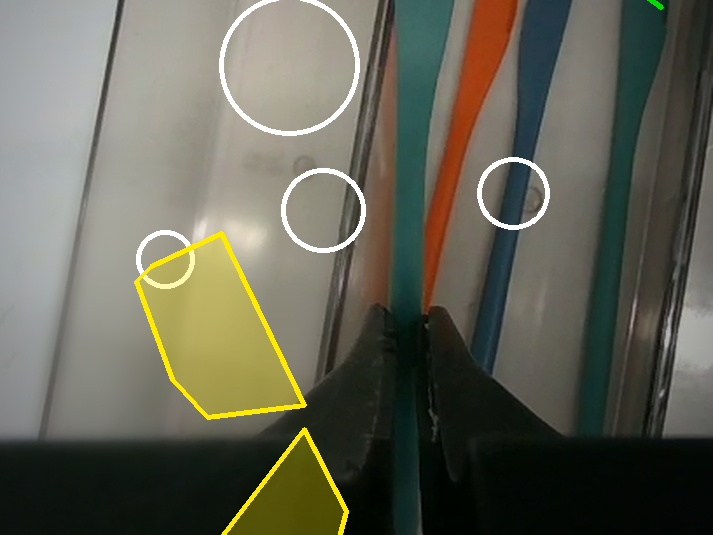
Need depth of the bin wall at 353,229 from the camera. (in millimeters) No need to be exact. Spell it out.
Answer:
One hundred seventy-three millimetres.
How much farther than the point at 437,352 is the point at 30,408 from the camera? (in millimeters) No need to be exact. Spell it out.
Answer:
One hundred fifty-nine millimetres.
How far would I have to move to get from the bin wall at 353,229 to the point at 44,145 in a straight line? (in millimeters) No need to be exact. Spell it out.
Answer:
One hundred sixty millimetres.
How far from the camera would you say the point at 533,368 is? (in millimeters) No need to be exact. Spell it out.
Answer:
Two hundred sixteen millimetres.
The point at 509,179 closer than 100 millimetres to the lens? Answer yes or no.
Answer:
No.
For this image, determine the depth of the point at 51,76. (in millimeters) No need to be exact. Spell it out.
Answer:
Two hundred seventy-one millimetres.
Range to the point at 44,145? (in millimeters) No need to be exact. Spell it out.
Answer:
Two hundred seventy-two millimetres.
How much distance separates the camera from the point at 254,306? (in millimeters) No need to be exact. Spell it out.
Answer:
Two hundred forty-five millimetres.
